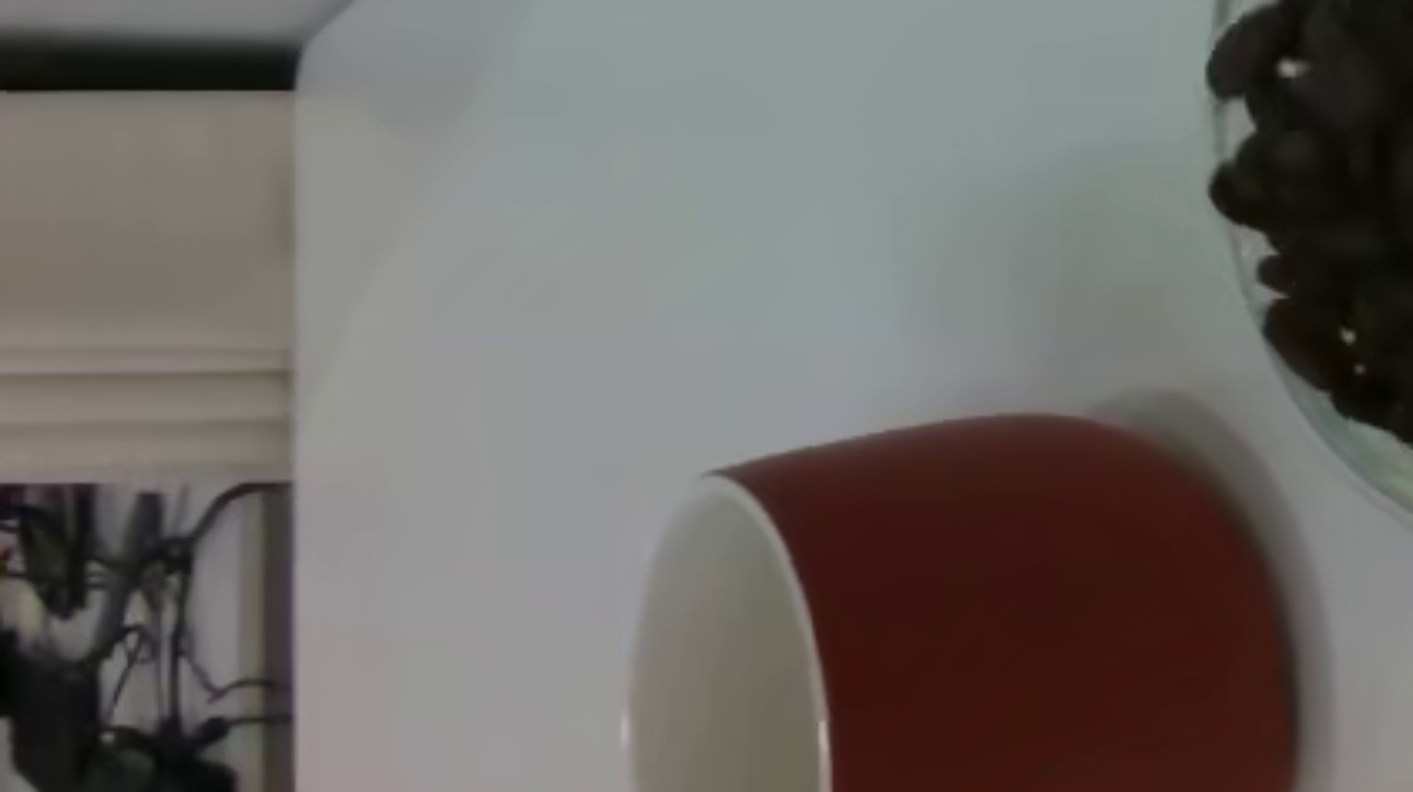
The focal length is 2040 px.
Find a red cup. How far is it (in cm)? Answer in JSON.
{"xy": [971, 649], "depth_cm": 30.2}
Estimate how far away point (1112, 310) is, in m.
0.384
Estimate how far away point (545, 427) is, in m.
0.635
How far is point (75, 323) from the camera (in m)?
0.865
